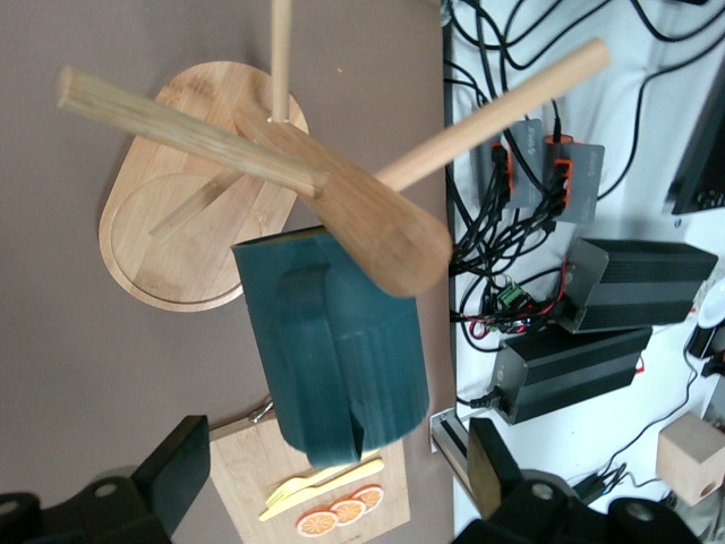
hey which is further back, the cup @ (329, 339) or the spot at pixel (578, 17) The spot at pixel (578, 17)
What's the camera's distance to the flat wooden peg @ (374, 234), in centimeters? 11.6 cm
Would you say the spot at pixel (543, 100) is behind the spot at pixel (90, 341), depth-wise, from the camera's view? No
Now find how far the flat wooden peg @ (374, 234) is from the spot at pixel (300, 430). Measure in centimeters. 8.7 cm
